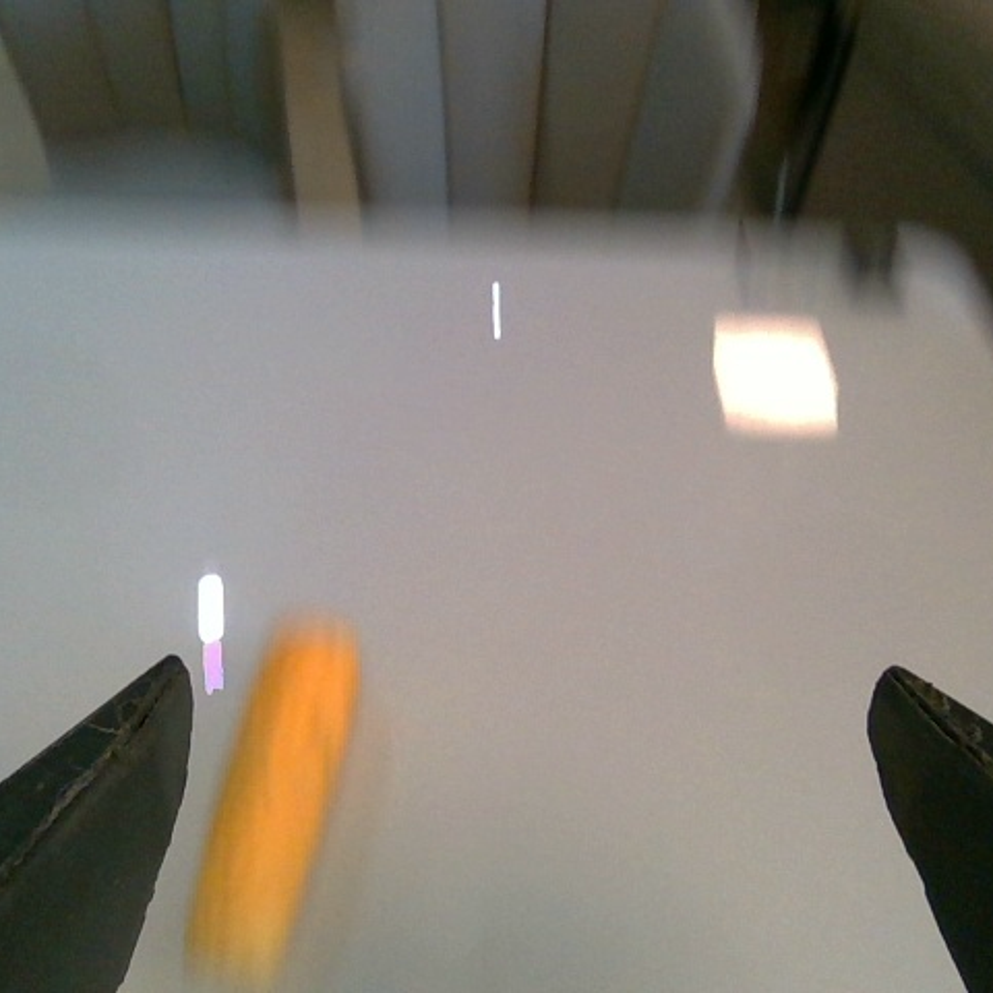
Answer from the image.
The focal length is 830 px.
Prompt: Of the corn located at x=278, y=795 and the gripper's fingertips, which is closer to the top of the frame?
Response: The gripper's fingertips are nearer the top of the frame than the corn located at x=278, y=795.

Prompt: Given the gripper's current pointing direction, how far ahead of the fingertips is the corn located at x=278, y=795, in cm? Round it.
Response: Roughly 16 cm ahead of the tips.

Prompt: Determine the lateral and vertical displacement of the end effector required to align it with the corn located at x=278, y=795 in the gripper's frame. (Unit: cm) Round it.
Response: Go 8 cm left and 21 cm down.

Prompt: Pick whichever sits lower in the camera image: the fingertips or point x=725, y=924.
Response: Point x=725, y=924 is lower in the camera image.

